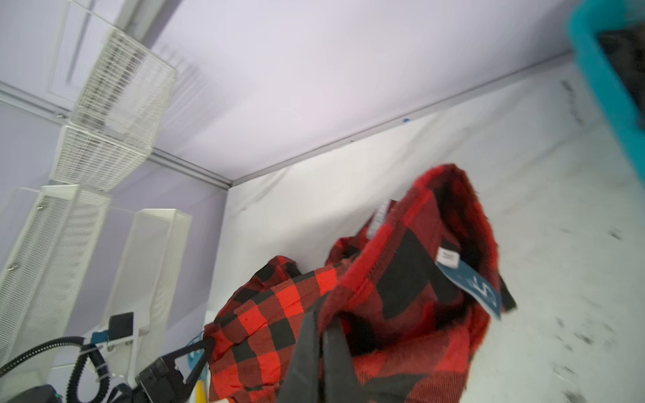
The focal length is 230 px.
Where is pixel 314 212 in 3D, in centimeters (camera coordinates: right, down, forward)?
(-1.0, 3.6, 52.0)

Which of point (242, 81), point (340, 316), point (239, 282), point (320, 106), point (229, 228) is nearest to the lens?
point (340, 316)

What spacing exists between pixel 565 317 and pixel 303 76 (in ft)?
1.521

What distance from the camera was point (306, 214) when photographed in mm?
536

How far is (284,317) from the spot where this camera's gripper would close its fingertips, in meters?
0.264

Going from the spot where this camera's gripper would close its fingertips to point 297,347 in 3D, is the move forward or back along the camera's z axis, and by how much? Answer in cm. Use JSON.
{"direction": "back", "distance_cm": 2.1}

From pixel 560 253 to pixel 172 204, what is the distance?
838 millimetres

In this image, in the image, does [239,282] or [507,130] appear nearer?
[507,130]

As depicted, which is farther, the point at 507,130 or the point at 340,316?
the point at 507,130

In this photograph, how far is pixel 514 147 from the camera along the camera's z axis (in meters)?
0.325

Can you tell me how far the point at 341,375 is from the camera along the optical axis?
0.205 feet

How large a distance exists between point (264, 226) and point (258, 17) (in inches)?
17.27

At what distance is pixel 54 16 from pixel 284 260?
0.495 m

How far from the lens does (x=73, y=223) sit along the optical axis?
407 millimetres

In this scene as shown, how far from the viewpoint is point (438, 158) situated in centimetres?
38.6

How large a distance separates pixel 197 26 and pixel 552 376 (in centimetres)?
59.7

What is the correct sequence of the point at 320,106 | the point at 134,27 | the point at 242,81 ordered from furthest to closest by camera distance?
the point at 320,106 → the point at 242,81 → the point at 134,27

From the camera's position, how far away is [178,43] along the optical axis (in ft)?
1.139

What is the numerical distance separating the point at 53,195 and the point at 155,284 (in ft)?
0.771

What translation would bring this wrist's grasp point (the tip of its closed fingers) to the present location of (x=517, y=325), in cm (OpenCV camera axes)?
(24.0, 9.6, 17.6)

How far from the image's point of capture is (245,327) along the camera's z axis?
1.170 feet

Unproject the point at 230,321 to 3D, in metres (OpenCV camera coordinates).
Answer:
(-0.145, 0.193, 0.371)

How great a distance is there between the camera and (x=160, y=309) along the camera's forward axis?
1.641 ft

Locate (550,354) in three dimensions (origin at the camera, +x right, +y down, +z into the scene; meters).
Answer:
(0.255, 0.164, 0.249)

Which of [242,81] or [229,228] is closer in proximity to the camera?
[242,81]

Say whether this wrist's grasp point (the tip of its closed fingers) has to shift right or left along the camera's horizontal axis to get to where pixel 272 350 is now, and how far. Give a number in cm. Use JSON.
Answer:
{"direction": "left", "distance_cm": 6.6}

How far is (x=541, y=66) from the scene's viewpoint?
0.336 metres
